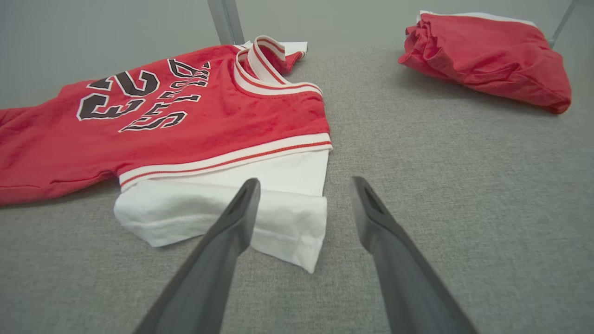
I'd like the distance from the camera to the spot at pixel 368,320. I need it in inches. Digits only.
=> 4.7
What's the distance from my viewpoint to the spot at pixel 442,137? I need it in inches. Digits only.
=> 7.7
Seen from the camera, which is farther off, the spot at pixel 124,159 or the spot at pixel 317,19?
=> spot at pixel 317,19
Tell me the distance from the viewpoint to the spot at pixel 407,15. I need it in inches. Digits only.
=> 25.0
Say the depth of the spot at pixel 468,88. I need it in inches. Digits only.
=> 9.6
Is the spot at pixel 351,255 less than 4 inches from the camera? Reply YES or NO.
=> NO
